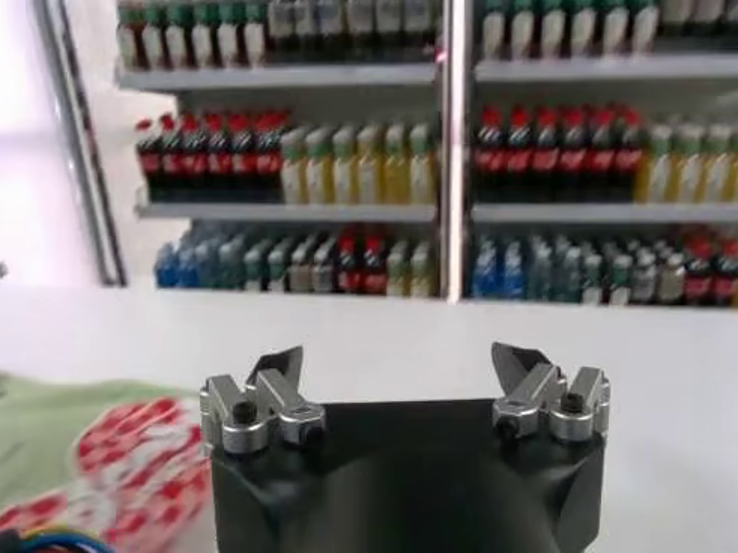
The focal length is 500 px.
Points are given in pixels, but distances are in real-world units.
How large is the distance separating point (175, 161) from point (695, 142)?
4.612 ft

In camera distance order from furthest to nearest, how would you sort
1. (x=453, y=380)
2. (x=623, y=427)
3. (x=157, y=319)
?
(x=157, y=319) > (x=453, y=380) > (x=623, y=427)

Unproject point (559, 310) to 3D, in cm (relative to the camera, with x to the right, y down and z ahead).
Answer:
(21.0, 3.7, 53.1)

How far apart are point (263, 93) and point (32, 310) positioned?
124.2 centimetres

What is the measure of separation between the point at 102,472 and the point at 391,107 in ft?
4.813

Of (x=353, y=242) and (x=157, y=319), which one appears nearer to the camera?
(x=157, y=319)

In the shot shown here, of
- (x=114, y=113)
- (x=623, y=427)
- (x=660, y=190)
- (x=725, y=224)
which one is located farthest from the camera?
(x=114, y=113)

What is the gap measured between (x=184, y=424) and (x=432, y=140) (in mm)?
1133

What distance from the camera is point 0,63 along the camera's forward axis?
2.164 meters

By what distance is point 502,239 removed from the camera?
60.85 inches

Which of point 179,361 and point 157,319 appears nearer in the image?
point 179,361

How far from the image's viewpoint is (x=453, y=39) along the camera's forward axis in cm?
115.0

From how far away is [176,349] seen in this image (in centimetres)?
49.8

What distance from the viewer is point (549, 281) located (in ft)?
4.456

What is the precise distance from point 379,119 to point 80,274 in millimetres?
1697

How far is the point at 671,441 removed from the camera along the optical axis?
1.082 feet

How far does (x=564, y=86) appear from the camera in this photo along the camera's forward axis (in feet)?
4.834

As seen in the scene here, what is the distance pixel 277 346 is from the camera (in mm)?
493

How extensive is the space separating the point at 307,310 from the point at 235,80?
39.82 inches

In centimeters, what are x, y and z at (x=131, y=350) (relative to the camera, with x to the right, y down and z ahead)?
(-22.9, 7.2, 50.0)

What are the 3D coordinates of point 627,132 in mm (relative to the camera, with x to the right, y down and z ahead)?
(662, -368, 1224)

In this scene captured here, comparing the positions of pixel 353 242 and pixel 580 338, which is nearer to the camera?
pixel 580 338

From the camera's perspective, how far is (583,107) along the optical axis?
4.604 feet
